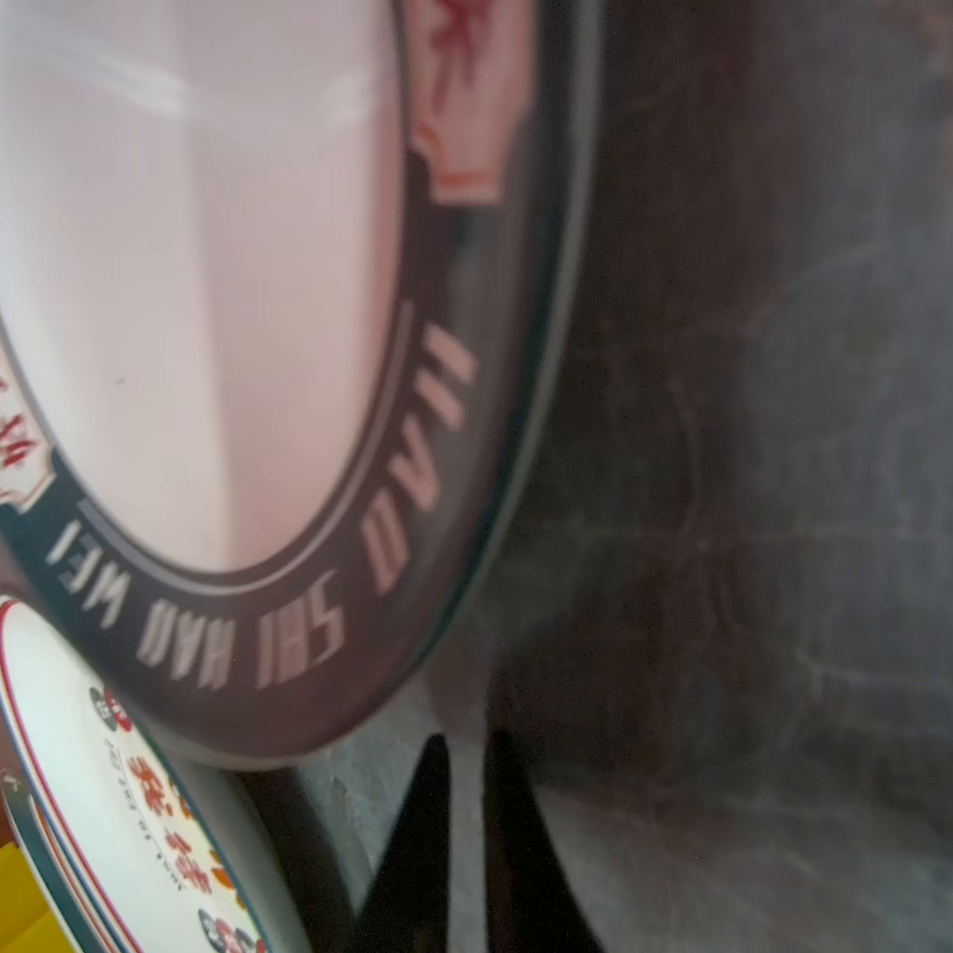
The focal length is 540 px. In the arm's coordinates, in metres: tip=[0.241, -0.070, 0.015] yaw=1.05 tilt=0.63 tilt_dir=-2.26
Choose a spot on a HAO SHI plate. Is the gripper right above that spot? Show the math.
HAO SHI plate: pixel (265, 200)
Spot straight below the gripper: (472, 745)
Gap right in the image ≈ -0.031 m
Gap up in the image ≈ 0.086 m
Image right, in the arm's axes = (cos(yaw), sin(yaw)) = (cos(1.05), sin(1.05)) = (0.498, 0.867)
Image up, in the arm's axes = (-sin(yaw), cos(yaw)) = (-0.867, 0.498)
Move = gap right × image right + gap up × image up = -0.031 × (0.498, 0.867) + 0.086 × (-0.867, 0.498) = (-0.090, 0.016) m
New position = tip + move = (0.241, -0.070) + (-0.090, 0.016) = (0.151, -0.054) m
Length of the move = √((-0.090)² + 0.016²) = 0.091 m
Lined up (within 0.02 m)? 0.091 ≥ 0.02, so no
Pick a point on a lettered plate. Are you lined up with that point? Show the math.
Lettered plate: pixel (154, 842)
Spot straight below the gripper: (472, 745)
Gap right in the image ≈ -0.155 m
Gap up in the image ≈ -0.141 m
Image right, in the arm's axes = (cos(yaw), sin(yaw)) = (cos(1.05), sin(1.05)) = (0.498, 0.867)
Image up, in the arm's axes = (-sin(yaw), cos(yaw)) = (-0.867, 0.498)
Move = gap right × image right + gap up × image up = -0.155 × (0.498, 0.867) + (-0.141) × (-0.867, 0.498) = (0.045, -0.205) m
New position = tip + move = (0.241, -0.070) + (0.045, -0.205) = (0.286, -0.275) m
Length of the move = √(0.045² + (-0.205)²) = 0.210 m
Lined up (within 0.02 m)? 0.210 ≥ 0.02, so no
